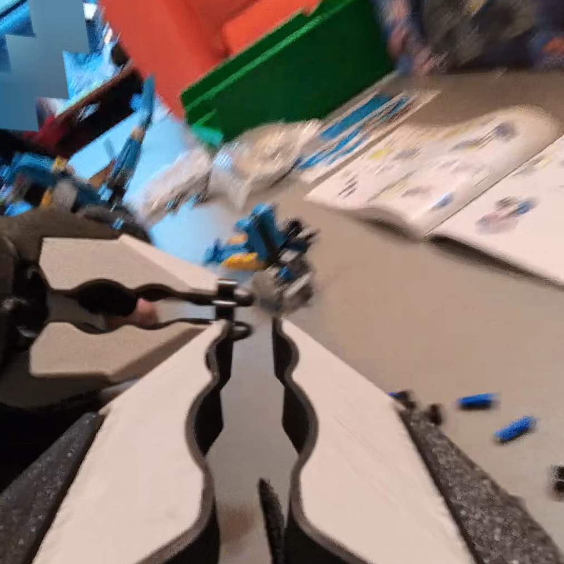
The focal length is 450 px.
[request] Roughly how far is the point at (196, 405) from the point at (379, 443) in the actual scene?
(1) 1.0 cm
(2) 7.6 cm
(3) 2.0 cm
(4) 3.9 cm
[reply] (4)
[request] Identify the one closer to the camera: the point at (14, 332) or the point at (379, 443).
(1) the point at (379, 443)
(2) the point at (14, 332)
[reply] (1)
[request] Is the point at (66, 446) or is the point at (456, 247) the farther one from the camera?
(1) the point at (456, 247)
(2) the point at (66, 446)
[reply] (1)
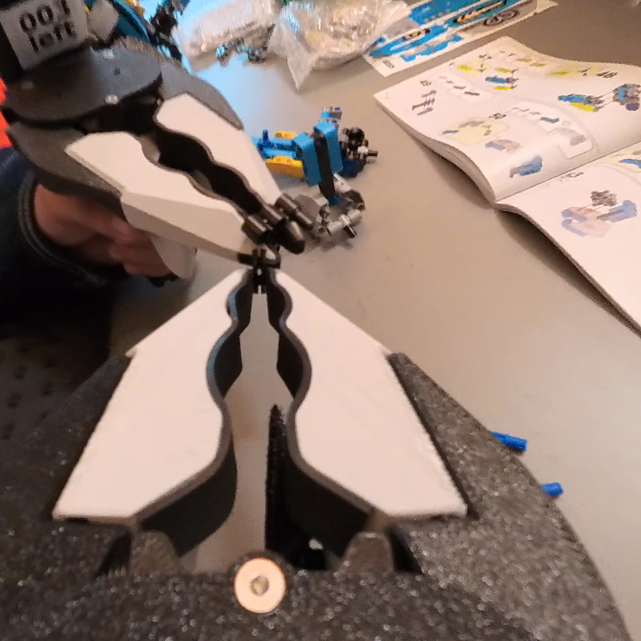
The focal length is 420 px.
[request] Roughly how far is the point at (443, 532) from the point at (478, 170) in the actual scene?
(1) 54.1 cm
(2) 26.9 cm
[reply] (2)
[request] Identify the one closer to the camera: the point at (608, 346) or the point at (156, 23).
(1) the point at (156, 23)
(2) the point at (608, 346)
[reply] (2)
[request] Is the point at (443, 532) or is the point at (256, 397) the farther one from the camera?
(1) the point at (256, 397)
(2) the point at (443, 532)
[reply] (1)
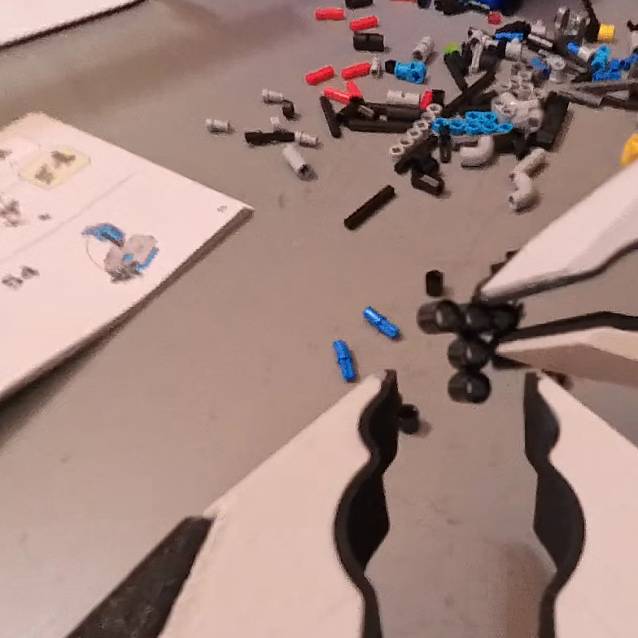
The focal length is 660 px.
[request] Roughly how far is the point at (86, 340) from the point at (461, 606) in the actual scene?
(1) 2.3 cm
(2) 8.6 cm
(3) 4.4 cm
(4) 16.5 cm
[reply] (4)
[request] Identify the one closer to the camera: the point at (461, 606) or the point at (587, 570).
(1) the point at (461, 606)
(2) the point at (587, 570)
[reply] (2)
[request] Is the point at (342, 469) or is the point at (86, 340) the farther one from the camera?
(1) the point at (86, 340)
(2) the point at (342, 469)
[reply] (1)
